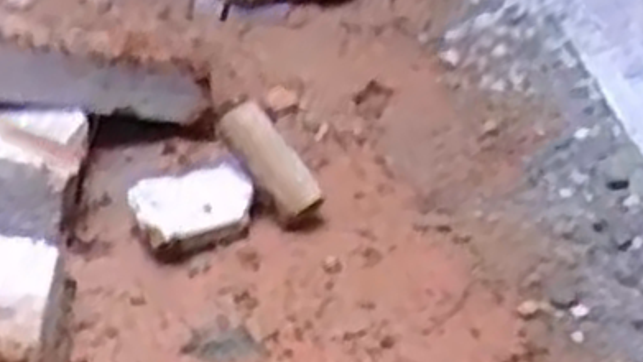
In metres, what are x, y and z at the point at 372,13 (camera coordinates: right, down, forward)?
(0.075, -0.247, 1.856)

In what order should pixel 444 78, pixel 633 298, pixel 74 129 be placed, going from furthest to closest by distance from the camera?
pixel 444 78
pixel 74 129
pixel 633 298

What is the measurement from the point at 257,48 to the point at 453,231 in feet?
1.74

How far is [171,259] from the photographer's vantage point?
1316mm

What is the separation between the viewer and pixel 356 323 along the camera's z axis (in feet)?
3.91

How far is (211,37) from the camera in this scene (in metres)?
1.84

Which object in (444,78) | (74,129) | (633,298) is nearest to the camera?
(633,298)

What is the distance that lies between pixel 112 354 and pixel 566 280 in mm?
453

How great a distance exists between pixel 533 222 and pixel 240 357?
38.9cm

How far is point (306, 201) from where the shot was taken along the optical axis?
52.14 inches

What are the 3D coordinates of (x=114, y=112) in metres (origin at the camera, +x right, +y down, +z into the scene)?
(-0.241, -0.079, 1.449)

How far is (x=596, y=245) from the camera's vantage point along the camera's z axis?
4.243 ft

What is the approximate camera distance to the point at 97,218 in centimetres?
138.9

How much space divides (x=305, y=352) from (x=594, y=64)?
26.65 inches

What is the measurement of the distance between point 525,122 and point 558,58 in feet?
0.63

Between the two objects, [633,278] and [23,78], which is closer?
[633,278]

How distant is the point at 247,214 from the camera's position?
1332 mm

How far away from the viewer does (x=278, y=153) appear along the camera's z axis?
1338mm

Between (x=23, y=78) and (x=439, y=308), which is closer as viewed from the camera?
(x=439, y=308)

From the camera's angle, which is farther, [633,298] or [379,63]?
[379,63]

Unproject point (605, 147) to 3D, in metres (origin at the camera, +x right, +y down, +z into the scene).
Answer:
(0.326, -0.038, 1.432)

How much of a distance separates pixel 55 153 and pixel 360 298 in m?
0.38

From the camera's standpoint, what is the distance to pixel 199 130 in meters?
1.50
